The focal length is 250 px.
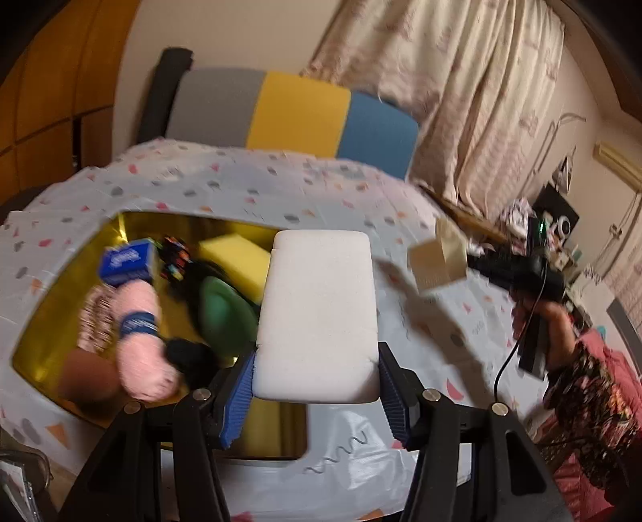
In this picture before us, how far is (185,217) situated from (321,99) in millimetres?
882

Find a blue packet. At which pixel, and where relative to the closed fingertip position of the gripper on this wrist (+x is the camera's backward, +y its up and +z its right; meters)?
(126, 261), offset (-0.098, 0.057, -0.221)

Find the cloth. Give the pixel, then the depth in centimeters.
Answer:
(437, 261), 35.4 centimeters

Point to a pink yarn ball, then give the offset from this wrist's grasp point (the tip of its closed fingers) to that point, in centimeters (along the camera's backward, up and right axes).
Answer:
[139, 337], offset (-3.1, -1.3, -14.4)

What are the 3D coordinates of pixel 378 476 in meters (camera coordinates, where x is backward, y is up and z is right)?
(-0.168, -0.180, 0.058)

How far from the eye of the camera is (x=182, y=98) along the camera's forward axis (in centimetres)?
72.1

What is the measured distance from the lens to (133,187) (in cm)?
39.8

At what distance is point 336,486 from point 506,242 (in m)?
1.518

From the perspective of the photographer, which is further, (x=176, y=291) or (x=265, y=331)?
(x=176, y=291)

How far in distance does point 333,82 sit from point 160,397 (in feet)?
4.334

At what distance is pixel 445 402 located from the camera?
0.068 m

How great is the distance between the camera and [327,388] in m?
0.099

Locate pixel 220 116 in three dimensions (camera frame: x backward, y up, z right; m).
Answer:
(-0.795, 0.671, -0.388)

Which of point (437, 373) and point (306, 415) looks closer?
point (306, 415)

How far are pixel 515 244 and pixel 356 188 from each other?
1452 mm

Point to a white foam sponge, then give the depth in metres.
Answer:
(319, 313), 0.118 metres

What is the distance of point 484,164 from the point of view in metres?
1.084

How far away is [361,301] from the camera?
12.1 centimetres

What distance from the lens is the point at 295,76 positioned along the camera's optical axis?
78.3 centimetres

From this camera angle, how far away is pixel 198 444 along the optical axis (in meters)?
0.050

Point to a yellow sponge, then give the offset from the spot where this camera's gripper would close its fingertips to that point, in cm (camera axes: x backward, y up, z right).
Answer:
(237, 257), offset (-14.3, 6.1, -8.9)

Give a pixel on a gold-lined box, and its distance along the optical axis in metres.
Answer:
(133,225), 0.286 metres
